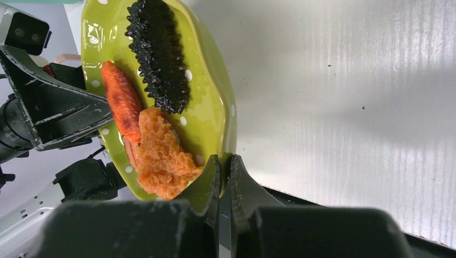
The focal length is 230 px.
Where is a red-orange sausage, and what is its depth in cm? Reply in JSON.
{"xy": [122, 102], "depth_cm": 18.8}
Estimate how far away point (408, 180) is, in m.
0.16
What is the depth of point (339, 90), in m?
0.17
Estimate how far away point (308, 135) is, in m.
0.20
